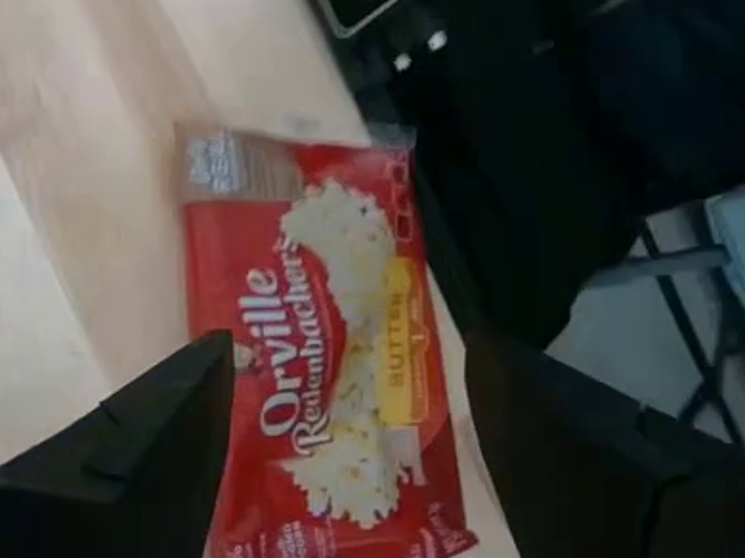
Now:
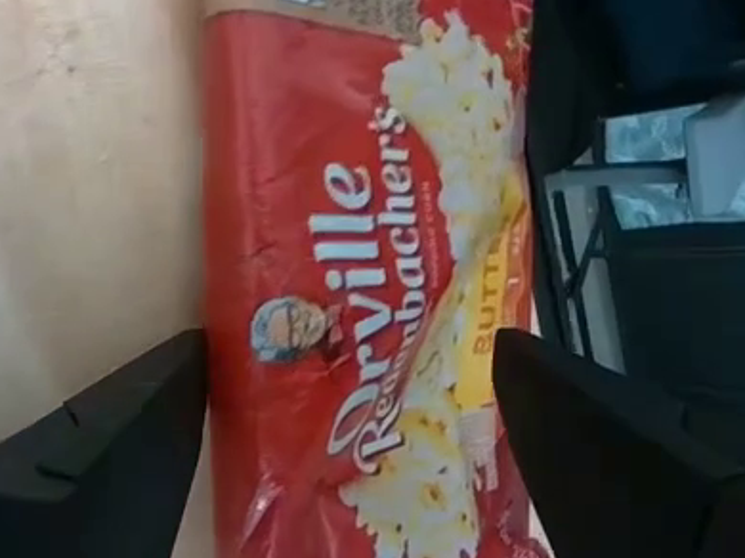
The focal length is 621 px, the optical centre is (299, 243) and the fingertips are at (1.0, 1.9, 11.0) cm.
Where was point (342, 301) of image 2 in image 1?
[261, 343]
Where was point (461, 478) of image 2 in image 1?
[379, 467]
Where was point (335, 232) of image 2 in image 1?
[255, 306]
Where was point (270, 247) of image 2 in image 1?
[218, 316]
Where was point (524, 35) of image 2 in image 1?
[398, 180]
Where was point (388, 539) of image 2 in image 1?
[316, 495]
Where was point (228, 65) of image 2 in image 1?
[191, 230]
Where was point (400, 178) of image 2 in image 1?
[297, 275]
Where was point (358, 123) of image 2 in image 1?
[266, 248]
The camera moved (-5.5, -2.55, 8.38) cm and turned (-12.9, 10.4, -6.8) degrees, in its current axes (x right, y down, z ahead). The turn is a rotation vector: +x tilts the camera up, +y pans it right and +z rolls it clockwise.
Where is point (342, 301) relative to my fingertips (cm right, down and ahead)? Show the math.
Match in image 1: (261, 343)
Lens distortion: small
Without the rotation = (261, 343) rotated by (12.9, -10.4, 6.8) degrees = (143, 191)
Shift in x = 143 - 342 = -199 px
Pixels from centre = 143 - 299 = -156 px
Depth = (focal length * move right - pixels from centre * move ahead) / shift = (621 * (-5.5) - (-156) * 8.38) / (-199) = (-3415.5 - (-1307.28)) / (-199) = -2108.22 / (-199) = 10.6 cm
Right of the camera = (x - centre x) * depth / focal length = (342 - 299) * 10.6 / 621 = 0.7 cm
Down from the camera = (y - centre y) * depth / focal length = (301 - 243) * 10.6 / 621 = 1.0 cm
From the fingertips = (right, down, depth) - fingertips = (0.7, 1.0, 10.6) - (1.0, 1.9, 11.0) = (-0.3, -0.9, -0.4) cm
Would closing now pinch that exact spot? yes
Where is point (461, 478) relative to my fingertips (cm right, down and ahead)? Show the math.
Match in image 1: (379, 467)
Lens distortion: small
Without the rotation = (379, 467) rotated by (12.9, -10.4, 6.8) degrees = (247, 319)
Shift in x = 247 - 461 = -214 px
Pixels from centre = 247 - 299 = -52 px
Depth = (focal length * move right - pixels from centre * move ahead) / shift = (621 * (-5.5) - (-52) * 8.38) / (-214) = (-3415.5 - (-435.76)) / (-214) = -2979.74 / (-214) = 13.9 cm
Right of the camera = (x - centre x) * depth / focal length = (461 - 299) * 13.9 / 621 = 3.6 cm
Down from the camera = (y - centre y) * depth / focal length = (478 - 243) * 13.9 / 621 = 5.3 cm
From the fingertips = (right, down, depth) - fingertips = (3.6, 5.3, 13.9) - (1.0, 1.9, 11.0) = (2.6, 3.4, 2.9) cm
Would closing now pinch that exact spot? no
